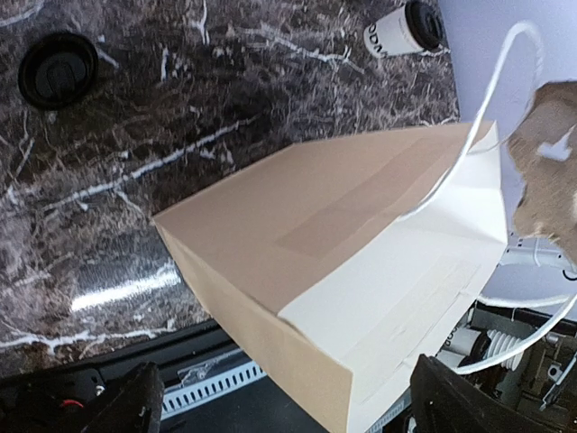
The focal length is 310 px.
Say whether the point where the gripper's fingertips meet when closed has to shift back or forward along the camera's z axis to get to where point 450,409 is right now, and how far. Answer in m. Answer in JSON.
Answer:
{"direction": "back", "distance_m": 0.027}

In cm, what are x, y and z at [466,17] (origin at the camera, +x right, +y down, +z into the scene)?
(49.8, -53.6, 60.4)

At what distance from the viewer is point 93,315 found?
298 millimetres

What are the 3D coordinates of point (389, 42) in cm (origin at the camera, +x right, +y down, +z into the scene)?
(17.5, -28.1, 42.3)

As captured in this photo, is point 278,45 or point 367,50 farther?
point 367,50

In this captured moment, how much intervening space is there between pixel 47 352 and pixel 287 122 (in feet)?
1.39

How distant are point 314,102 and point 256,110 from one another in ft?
0.31

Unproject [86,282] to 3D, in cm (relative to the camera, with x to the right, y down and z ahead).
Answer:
(-21.6, 7.2, 29.2)

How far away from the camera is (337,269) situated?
12.9 cm

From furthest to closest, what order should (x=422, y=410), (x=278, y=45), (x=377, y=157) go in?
(x=278, y=45) → (x=377, y=157) → (x=422, y=410)

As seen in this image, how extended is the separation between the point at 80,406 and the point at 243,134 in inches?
16.19

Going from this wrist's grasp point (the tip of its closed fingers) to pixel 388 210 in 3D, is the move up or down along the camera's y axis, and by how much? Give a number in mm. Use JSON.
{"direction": "up", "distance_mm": 58}

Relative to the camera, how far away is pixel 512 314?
670 millimetres

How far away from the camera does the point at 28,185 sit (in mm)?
248

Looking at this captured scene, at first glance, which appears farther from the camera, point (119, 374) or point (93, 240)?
point (119, 374)

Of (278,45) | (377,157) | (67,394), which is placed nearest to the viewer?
(377,157)

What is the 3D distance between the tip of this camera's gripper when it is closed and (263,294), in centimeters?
4.6

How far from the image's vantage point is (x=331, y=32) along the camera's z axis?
42.4 centimetres

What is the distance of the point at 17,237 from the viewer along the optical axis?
0.25 meters

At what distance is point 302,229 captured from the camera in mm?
176

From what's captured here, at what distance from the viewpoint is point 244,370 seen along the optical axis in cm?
41.0

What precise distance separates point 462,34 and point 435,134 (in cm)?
69.4

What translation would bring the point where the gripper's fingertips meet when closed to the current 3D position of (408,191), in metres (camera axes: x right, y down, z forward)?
(0.070, -0.069, 0.072)

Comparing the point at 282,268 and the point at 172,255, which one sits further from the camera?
the point at 172,255

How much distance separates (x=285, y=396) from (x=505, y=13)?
982 mm

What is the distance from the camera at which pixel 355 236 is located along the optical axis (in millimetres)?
147

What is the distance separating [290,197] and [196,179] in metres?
0.16
